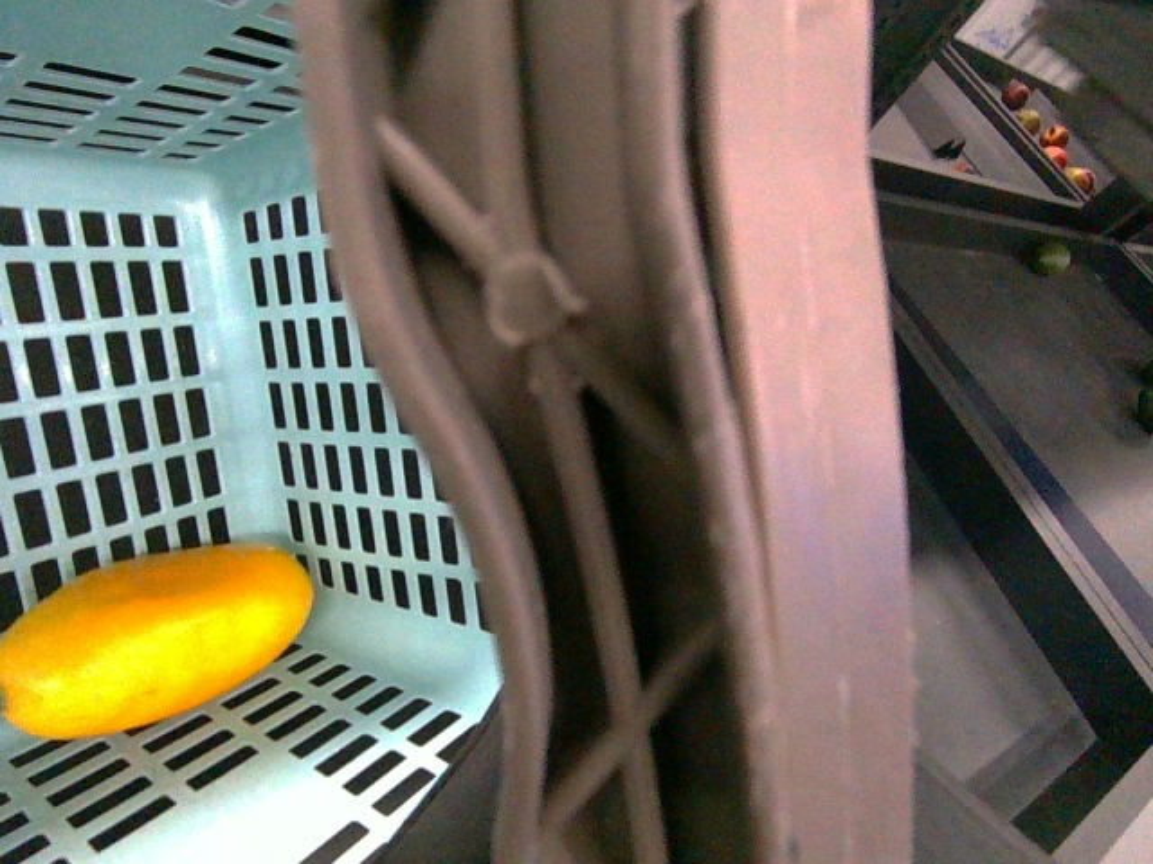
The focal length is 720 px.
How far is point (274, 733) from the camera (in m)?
0.255
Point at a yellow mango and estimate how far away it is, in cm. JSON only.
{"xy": [141, 639], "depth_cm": 25.2}
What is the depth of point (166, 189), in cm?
28.8
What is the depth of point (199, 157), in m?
0.284
